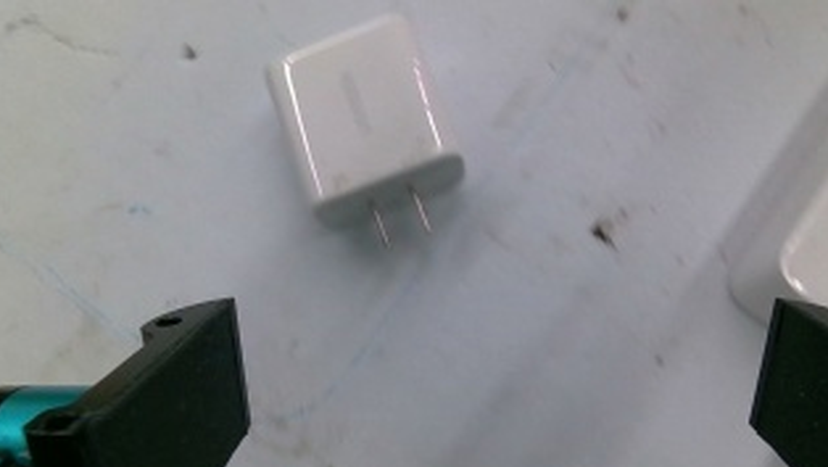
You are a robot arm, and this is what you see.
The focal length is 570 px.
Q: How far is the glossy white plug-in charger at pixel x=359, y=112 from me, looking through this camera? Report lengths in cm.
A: 16.0 cm
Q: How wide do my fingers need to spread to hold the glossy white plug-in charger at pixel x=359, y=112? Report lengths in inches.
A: 1.7 in
